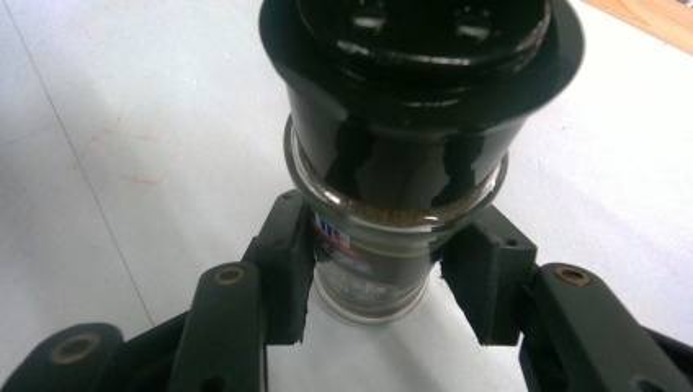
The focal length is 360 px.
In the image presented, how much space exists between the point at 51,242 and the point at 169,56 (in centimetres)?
11.4

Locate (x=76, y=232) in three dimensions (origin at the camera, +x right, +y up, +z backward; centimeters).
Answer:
(-10.8, -1.5, -14.0)

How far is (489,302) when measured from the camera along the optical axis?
0.070m

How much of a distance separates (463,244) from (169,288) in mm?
106

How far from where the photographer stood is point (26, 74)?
0.189 meters

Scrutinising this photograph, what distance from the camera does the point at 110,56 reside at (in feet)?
0.646

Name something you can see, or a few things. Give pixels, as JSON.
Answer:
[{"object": "glass spice jar", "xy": [371, 273]}]

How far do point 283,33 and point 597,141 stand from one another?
0.180 metres

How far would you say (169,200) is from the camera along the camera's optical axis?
0.149m

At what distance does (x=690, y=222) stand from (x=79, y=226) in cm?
24.9

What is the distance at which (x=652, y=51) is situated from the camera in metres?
0.199

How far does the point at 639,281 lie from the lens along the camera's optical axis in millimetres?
132

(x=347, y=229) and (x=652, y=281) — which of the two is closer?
(x=347, y=229)

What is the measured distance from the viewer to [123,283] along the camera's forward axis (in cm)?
13.0

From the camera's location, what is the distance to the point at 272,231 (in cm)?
7.3

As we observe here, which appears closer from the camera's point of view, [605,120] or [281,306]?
[281,306]

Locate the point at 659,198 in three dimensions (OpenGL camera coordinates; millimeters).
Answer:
(134, -1, -151)

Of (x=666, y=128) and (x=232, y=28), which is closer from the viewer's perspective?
(x=666, y=128)
